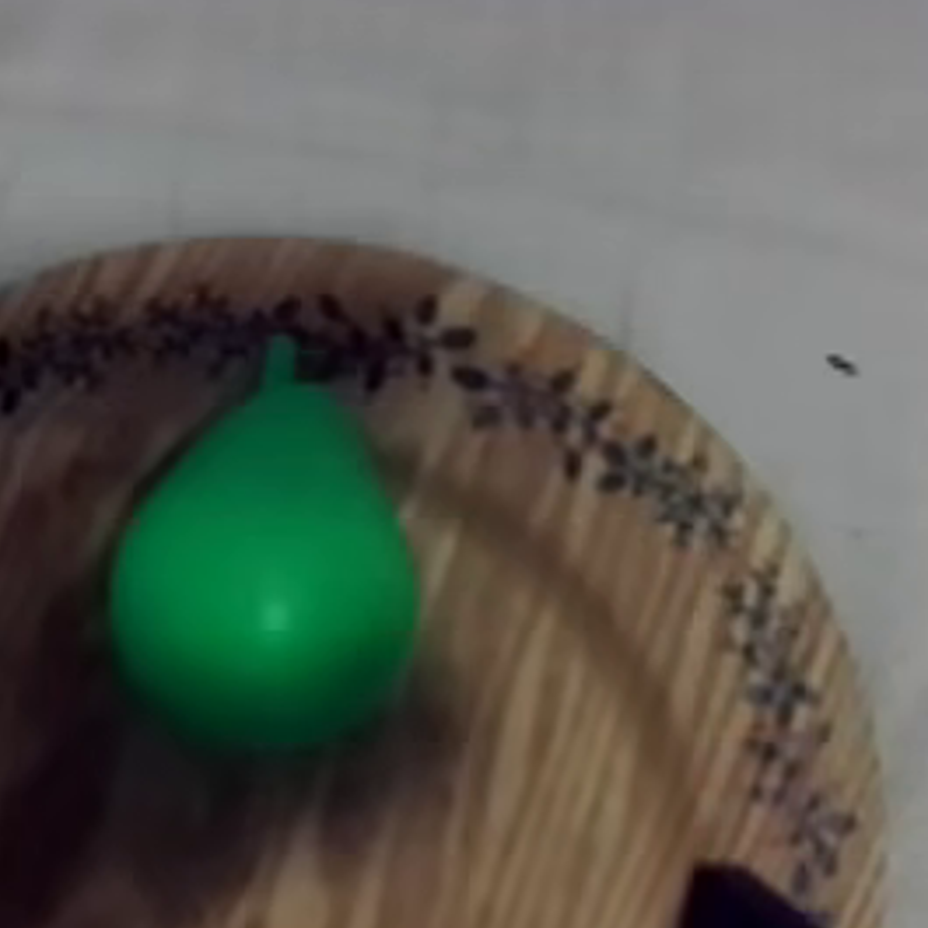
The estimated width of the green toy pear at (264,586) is 6.4 centimeters.
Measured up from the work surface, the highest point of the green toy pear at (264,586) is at 6.2 centimeters.
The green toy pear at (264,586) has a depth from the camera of 26.0 centimeters.
